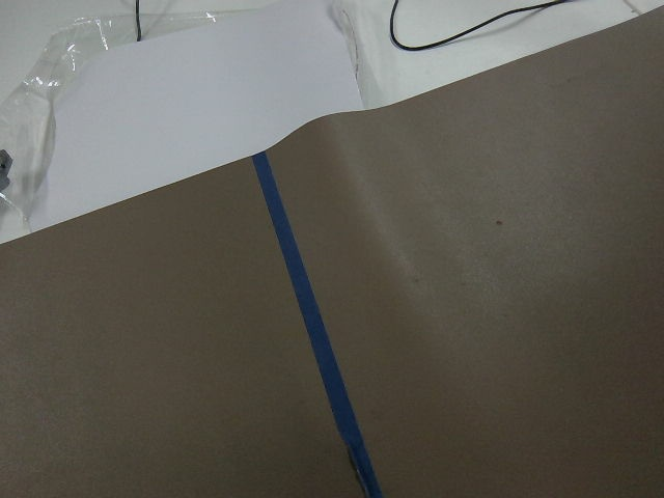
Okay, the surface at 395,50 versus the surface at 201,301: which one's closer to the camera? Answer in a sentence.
The surface at 201,301 is nearer the lens.
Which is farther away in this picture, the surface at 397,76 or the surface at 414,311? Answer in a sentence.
The surface at 397,76 is further away.
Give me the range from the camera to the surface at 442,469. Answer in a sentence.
That's 22.5 cm.
